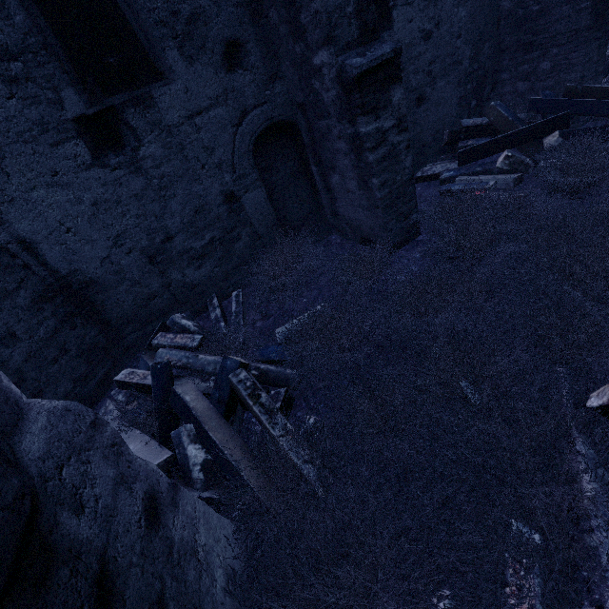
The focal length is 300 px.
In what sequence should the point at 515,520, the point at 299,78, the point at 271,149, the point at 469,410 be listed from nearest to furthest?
the point at 515,520
the point at 469,410
the point at 299,78
the point at 271,149

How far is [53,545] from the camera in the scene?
896 mm

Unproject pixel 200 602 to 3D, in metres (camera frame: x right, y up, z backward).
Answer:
(-0.46, -1.33, -1.36)

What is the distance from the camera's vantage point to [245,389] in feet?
8.23

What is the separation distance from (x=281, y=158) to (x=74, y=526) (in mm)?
4541

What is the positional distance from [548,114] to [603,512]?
616cm

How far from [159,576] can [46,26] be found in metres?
4.89

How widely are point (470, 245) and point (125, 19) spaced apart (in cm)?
462

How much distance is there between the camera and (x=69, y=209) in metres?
3.55

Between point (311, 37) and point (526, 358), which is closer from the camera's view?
point (526, 358)

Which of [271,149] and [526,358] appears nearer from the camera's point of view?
[526,358]

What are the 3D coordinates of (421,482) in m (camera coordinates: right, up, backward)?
(0.68, -1.05, -1.78)

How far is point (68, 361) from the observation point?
374 centimetres

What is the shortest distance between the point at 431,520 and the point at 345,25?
13.7ft

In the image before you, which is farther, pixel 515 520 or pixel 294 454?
pixel 294 454

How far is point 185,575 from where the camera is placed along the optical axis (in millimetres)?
1356

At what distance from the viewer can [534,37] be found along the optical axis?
5.04m

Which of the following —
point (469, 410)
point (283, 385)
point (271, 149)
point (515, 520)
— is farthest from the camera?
point (271, 149)

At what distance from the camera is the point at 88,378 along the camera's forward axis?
392 cm

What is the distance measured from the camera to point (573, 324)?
7.33 ft

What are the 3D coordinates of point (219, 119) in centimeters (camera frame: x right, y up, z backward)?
(-110, 238, -392)

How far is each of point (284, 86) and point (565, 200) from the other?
3.77 m

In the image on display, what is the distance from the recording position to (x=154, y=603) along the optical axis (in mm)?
1140
